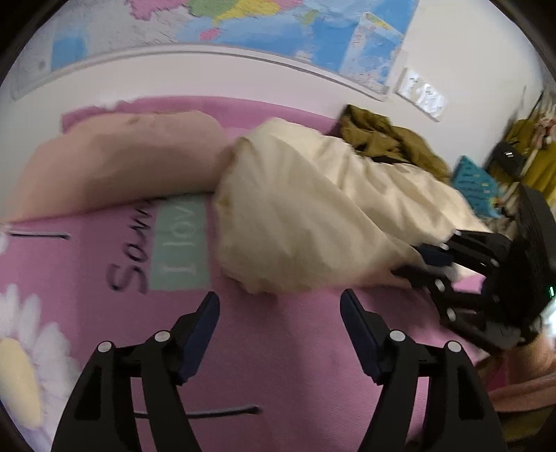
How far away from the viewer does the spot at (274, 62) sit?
Depth: 0.317 meters.
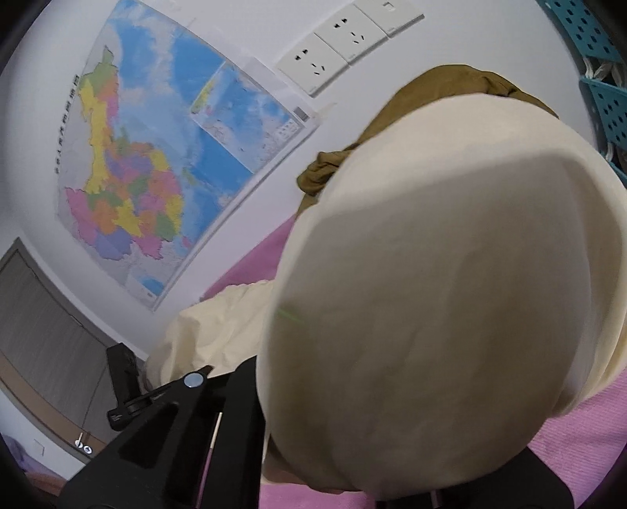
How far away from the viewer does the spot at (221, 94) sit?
Depth: 0.329 meters.
